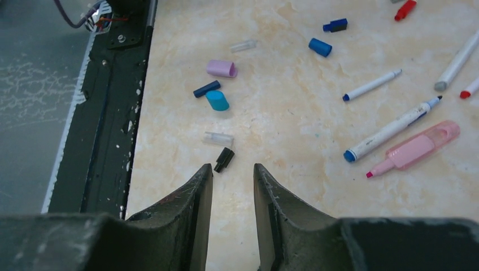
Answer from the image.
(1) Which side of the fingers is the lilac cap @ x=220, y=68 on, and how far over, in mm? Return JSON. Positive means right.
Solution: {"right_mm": -24}
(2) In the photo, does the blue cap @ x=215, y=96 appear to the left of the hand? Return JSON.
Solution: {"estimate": true}
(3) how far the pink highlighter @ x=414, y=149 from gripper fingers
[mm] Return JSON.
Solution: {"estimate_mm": 233}
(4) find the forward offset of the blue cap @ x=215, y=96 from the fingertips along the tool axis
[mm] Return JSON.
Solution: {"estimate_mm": 174}
